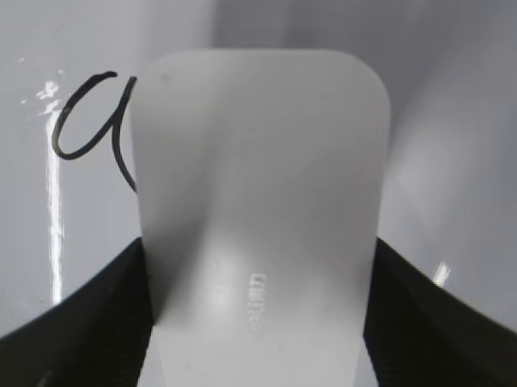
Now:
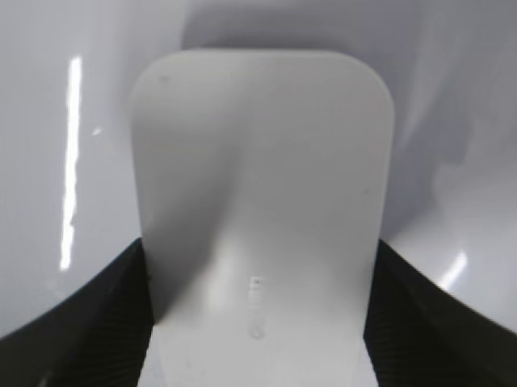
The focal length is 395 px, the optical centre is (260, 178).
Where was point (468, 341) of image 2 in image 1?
on the gripper
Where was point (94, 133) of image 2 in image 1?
out of view
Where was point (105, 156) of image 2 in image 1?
out of view
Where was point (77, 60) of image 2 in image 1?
out of view
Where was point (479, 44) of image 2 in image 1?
out of view
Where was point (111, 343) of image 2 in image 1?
on the gripper
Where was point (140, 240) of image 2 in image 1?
on the gripper
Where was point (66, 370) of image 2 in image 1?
on the gripper
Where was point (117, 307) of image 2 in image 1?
on the gripper
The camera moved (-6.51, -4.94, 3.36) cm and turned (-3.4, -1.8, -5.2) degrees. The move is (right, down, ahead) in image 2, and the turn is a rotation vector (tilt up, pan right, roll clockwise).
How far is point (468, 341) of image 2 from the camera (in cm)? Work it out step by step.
In image 1: it moves with the camera, so can't triangulate
Estimated depth: about 6.9 cm
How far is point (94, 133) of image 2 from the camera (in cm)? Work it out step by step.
In image 1: out of view, so can't triangulate
Estimated depth: about 14.0 cm
